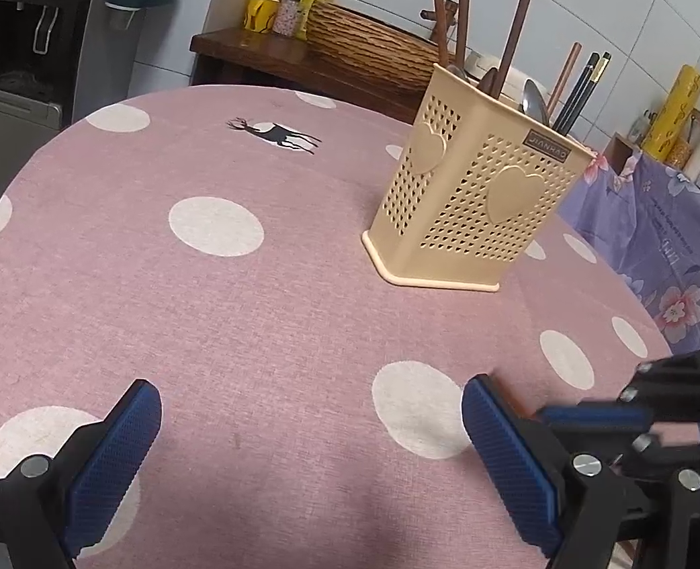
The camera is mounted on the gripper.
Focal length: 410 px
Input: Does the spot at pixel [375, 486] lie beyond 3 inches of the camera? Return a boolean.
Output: True
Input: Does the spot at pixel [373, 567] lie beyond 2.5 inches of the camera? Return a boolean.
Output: True
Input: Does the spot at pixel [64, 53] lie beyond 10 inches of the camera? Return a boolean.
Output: True
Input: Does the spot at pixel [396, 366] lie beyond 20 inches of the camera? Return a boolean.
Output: False
